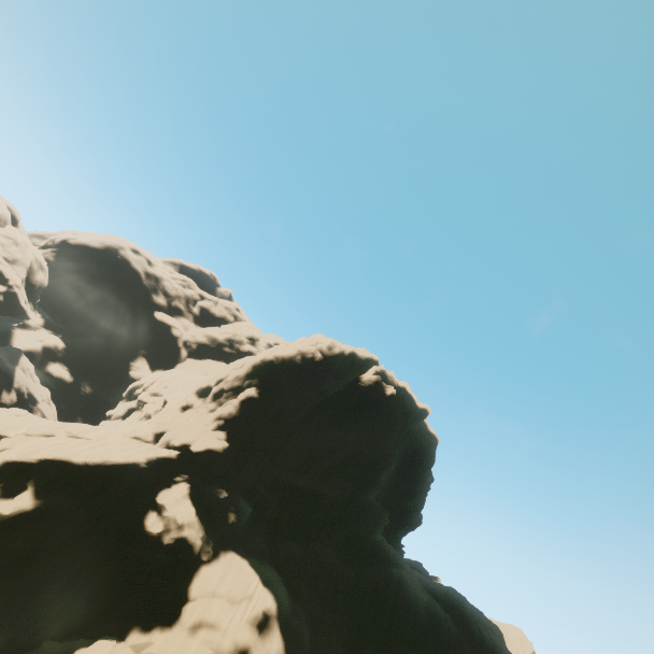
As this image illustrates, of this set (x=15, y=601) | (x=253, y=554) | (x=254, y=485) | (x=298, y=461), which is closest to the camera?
(x=15, y=601)

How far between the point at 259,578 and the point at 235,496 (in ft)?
23.1

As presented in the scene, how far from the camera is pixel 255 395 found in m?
34.8

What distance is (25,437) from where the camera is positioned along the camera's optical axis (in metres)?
27.2

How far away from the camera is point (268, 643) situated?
74.7ft

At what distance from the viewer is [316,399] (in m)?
37.6

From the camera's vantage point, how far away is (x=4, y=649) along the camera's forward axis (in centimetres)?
1837

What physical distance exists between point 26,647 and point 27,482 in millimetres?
8917

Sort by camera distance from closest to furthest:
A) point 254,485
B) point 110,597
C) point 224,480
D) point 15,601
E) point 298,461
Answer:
1. point 15,601
2. point 110,597
3. point 224,480
4. point 254,485
5. point 298,461

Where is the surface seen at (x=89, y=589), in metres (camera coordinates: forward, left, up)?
(21.89, 15.39, -17.19)

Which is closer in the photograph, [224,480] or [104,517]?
[104,517]

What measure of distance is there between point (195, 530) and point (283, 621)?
9.24 m

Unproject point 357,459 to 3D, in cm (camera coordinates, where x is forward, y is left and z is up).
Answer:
(3796, -337, -1497)

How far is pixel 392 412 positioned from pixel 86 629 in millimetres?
30442

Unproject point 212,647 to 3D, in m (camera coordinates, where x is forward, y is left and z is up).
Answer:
(20.79, 7.06, -19.82)

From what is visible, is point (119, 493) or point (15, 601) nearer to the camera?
point (15, 601)

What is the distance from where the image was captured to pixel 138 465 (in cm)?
2601

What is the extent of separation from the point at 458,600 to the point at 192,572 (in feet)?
109

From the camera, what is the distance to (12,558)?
65.4ft

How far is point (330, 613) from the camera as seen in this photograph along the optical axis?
1183 inches

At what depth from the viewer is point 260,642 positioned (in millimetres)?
22482

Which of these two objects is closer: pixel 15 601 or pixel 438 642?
pixel 15 601

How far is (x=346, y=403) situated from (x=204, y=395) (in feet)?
54.9
